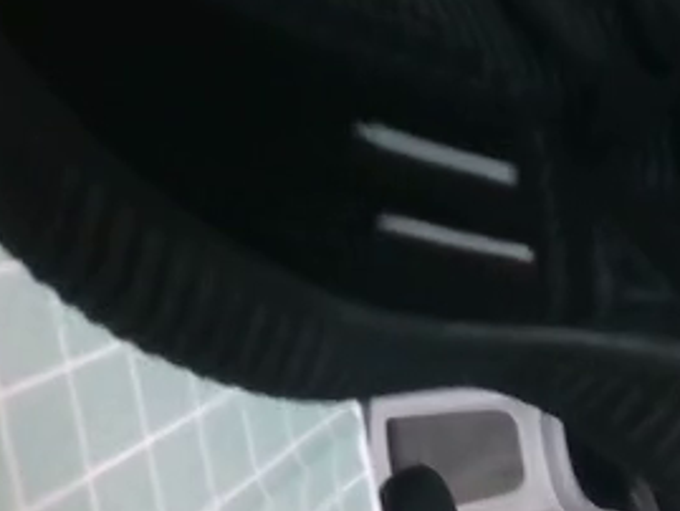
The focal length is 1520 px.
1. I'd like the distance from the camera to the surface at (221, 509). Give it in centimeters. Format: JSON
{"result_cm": 61.1}
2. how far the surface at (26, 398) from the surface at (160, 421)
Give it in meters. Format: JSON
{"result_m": 0.088}
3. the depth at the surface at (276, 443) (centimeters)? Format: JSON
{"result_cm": 66.9}
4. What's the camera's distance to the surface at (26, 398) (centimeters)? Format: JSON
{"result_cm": 49.4}
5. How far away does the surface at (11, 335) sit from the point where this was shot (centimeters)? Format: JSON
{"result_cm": 48.9}
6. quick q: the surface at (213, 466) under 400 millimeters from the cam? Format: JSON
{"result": false}
